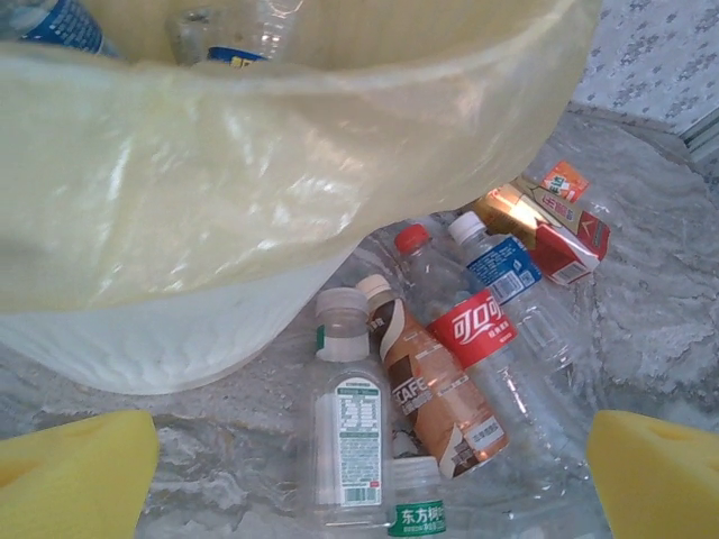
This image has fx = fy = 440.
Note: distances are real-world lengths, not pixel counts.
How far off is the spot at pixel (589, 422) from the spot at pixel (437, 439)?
They're about 194 mm apart.
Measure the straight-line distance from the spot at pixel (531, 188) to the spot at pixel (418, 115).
Just about 395 mm.
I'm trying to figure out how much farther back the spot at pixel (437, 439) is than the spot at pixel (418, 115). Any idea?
Approximately 239 mm.
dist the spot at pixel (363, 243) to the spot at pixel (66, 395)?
258 mm
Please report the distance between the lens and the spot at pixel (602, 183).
About 588 mm from the camera.
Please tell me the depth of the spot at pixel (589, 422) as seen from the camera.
416 mm, roughly.
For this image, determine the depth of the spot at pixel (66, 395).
Its depth is about 286 mm.
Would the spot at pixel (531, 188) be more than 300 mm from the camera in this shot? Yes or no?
Yes
